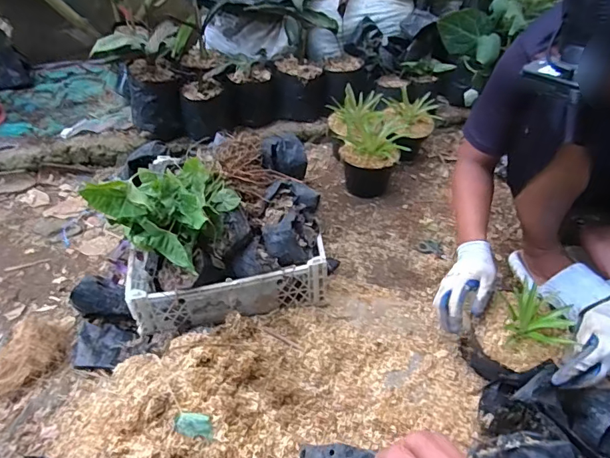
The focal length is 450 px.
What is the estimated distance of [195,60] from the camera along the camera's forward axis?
1.482m

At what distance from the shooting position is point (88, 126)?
1476 millimetres

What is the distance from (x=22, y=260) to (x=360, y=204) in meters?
0.906

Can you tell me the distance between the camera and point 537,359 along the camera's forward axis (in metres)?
0.734

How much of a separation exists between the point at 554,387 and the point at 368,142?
0.797 m

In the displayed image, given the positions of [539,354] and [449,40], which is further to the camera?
[449,40]

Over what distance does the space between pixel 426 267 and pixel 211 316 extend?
0.531m

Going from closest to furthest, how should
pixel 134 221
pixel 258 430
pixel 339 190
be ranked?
pixel 258 430 < pixel 134 221 < pixel 339 190

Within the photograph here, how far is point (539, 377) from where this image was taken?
0.712 m

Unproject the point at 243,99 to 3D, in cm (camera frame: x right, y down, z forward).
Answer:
(-20.1, -42.1, 145.9)

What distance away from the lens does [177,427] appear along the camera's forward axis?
0.667 metres

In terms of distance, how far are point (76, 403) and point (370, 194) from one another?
2.981 feet

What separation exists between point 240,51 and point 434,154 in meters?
0.764

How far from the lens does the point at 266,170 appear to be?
1.004 metres

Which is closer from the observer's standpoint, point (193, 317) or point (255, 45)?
point (193, 317)

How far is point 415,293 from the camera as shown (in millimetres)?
1020

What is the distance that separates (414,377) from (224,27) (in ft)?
4.277

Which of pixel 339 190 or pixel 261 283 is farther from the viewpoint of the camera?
pixel 339 190

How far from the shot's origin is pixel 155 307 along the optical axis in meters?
0.863

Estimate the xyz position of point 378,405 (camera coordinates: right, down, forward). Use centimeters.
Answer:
(13.2, 31.9, 81.0)

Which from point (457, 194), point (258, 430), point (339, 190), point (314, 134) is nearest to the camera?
point (258, 430)

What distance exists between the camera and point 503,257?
1.116 meters

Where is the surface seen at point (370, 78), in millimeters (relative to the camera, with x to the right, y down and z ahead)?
(230, -523, 1565)
